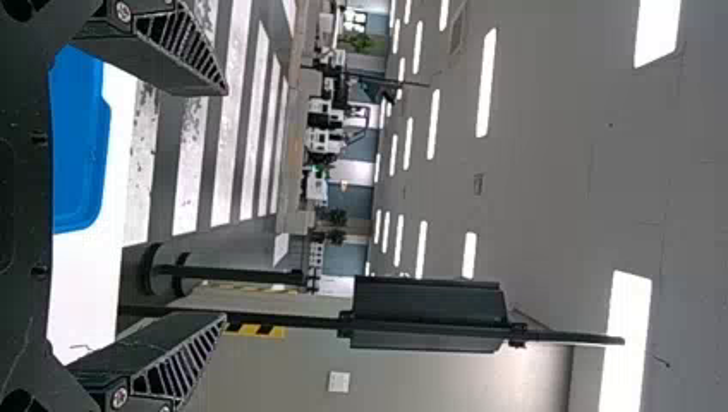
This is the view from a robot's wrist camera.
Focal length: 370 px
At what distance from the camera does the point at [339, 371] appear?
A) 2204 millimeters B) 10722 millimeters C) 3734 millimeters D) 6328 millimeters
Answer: A
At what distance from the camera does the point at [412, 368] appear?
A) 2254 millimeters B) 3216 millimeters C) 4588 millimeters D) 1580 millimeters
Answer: A
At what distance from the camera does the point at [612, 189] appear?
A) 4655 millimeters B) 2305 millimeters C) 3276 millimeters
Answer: B
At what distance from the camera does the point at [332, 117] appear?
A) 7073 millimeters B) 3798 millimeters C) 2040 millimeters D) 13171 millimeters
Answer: A
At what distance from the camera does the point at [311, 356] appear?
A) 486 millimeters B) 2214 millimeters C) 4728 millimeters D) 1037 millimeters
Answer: B
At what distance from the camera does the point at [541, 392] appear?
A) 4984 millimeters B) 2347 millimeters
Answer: B
